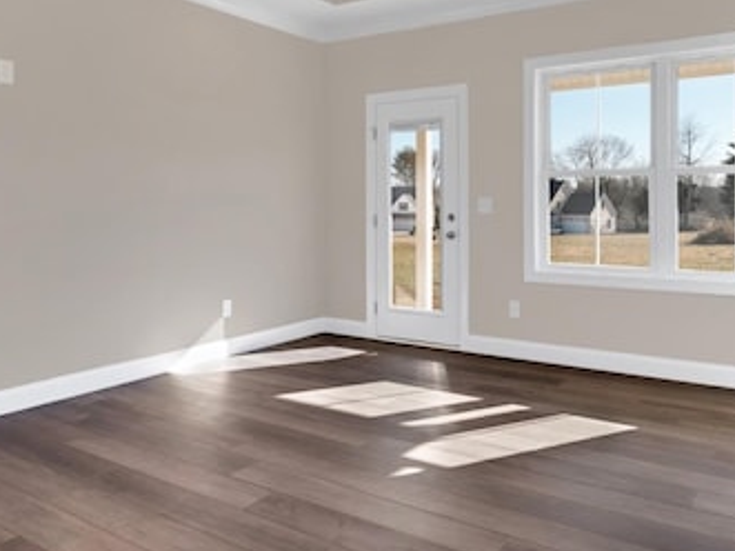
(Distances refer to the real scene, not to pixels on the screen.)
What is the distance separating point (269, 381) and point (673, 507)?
2657mm

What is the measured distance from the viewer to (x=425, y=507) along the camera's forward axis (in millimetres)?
2624

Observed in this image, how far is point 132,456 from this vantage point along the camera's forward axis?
3.21m

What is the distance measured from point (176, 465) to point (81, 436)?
0.71 metres

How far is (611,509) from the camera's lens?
257cm

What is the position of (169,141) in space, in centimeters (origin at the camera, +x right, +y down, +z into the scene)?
(-139, -96, 460)

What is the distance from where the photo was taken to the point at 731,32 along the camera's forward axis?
3919 mm

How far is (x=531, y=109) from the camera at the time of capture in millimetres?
4746

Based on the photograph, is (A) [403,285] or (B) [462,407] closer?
(B) [462,407]

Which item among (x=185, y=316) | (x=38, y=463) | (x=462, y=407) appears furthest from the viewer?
(x=185, y=316)

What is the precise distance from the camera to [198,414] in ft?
12.5

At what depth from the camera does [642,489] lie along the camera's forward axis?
2733mm

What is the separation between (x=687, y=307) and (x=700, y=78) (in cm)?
153

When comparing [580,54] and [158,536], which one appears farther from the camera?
[580,54]

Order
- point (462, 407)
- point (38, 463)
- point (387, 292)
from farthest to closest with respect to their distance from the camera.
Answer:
point (387, 292)
point (462, 407)
point (38, 463)

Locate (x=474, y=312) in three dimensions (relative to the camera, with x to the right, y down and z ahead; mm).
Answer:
(858, 279, 5184)

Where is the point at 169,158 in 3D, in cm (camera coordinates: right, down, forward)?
(-139, -84, 461)

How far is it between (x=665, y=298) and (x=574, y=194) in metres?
0.98

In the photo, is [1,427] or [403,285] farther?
[403,285]

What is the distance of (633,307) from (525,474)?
2.04 metres

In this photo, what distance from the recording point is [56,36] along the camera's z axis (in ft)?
12.8

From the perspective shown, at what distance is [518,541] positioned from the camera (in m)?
2.36

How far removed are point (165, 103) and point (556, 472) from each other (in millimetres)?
3464
